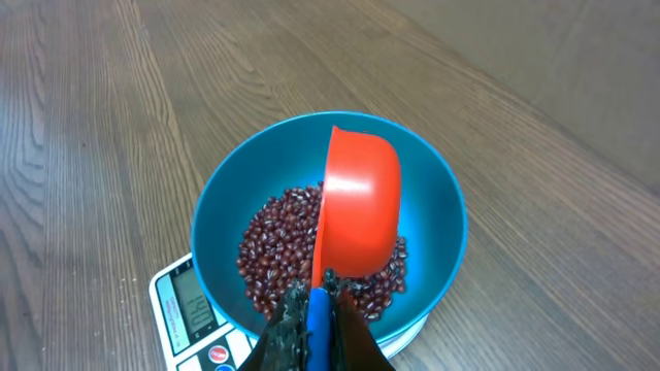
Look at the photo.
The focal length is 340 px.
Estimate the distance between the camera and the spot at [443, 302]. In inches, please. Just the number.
10.5

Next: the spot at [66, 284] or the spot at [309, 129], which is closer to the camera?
spot at [309, 129]

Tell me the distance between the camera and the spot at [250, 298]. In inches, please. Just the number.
8.7

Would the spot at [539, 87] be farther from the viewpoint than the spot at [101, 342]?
Yep

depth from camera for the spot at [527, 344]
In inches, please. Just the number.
9.6

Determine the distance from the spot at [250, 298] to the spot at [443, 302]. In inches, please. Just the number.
6.0

